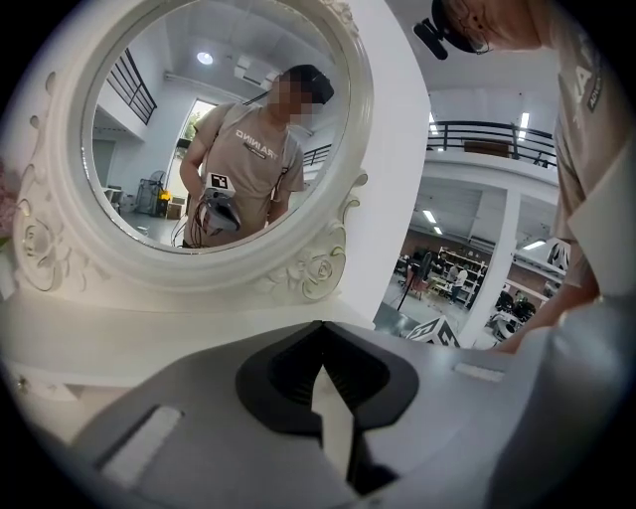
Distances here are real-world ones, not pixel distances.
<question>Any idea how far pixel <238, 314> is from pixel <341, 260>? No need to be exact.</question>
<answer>244 mm</answer>
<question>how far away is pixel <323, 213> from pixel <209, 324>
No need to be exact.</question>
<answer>266 mm</answer>
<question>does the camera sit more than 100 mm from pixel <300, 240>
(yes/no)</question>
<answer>yes</answer>
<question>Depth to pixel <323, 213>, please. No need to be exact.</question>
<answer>264 mm</answer>
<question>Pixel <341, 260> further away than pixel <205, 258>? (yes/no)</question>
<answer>yes</answer>
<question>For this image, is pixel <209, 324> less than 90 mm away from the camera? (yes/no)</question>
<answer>no</answer>
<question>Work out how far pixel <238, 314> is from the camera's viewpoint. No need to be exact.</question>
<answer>232 mm</answer>
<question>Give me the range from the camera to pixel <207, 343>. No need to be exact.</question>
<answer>154 mm</answer>
